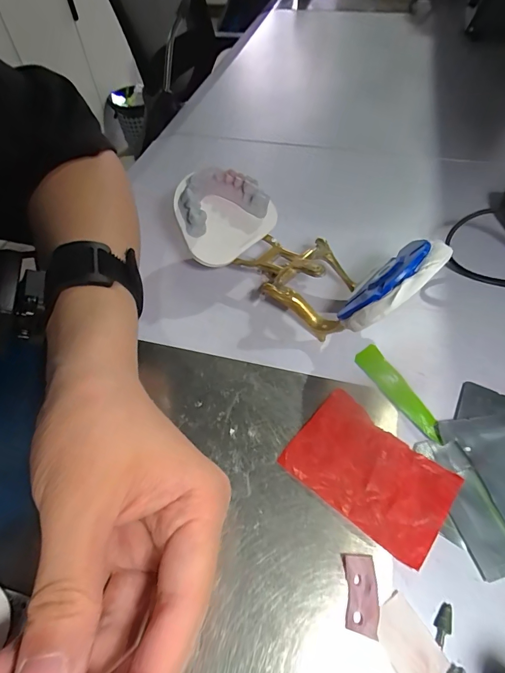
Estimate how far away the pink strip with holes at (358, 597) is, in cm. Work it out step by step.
Edges: (359, 554), (363, 635)
Real span ≈ 3.7 cm
Apparent span = sqrt((363 - 359)^2 + (635 - 554)^2) = 81 px
Focal length ≈ 390 px
Distance = focal length * real span / apparent span = 390 * 3.7 / 81 = 17.8 cm
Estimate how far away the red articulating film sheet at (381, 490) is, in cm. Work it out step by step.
Edges: (304, 425), (441, 528)
Real span ≈ 9.3 cm
Apparent span = sqrt((441 - 304)^2 + (528 - 425)^2) = 171 px
Distance = focal length * real span / apparent span = 390 * 9.3 / 171 = 21.2 cm
